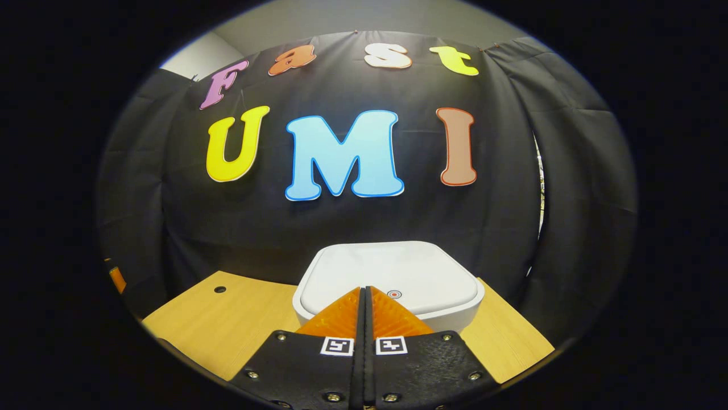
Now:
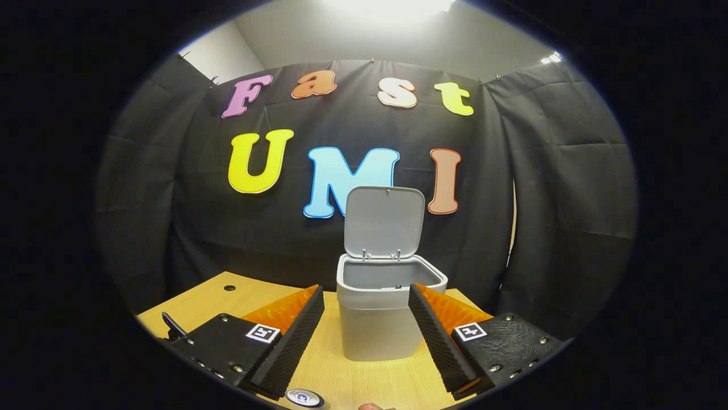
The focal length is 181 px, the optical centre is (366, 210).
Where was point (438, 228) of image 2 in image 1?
[454, 204]
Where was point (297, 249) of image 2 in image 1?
[285, 241]
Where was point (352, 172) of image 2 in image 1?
[340, 140]
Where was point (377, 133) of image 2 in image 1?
[368, 96]
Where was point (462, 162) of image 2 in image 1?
[476, 123]
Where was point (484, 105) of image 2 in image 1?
[489, 68]
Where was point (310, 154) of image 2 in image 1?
[289, 126]
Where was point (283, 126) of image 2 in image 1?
[259, 104]
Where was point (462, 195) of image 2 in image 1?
[480, 163]
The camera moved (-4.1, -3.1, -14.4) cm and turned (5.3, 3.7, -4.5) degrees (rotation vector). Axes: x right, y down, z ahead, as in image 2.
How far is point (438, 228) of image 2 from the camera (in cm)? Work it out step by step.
In image 1: (454, 204)
Lens distortion: too large to triangulate
Depth by eye: about 71.7 cm
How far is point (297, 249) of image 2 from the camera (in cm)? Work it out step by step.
In image 1: (285, 241)
Lens distortion: too large to triangulate
Depth by eye: about 66.5 cm
